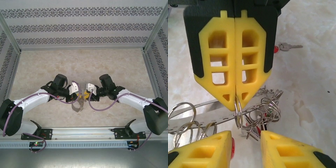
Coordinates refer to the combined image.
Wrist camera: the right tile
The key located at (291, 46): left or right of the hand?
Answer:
The key located at (291, 46)? right.
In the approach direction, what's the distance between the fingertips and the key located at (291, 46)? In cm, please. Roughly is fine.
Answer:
25 cm or so.
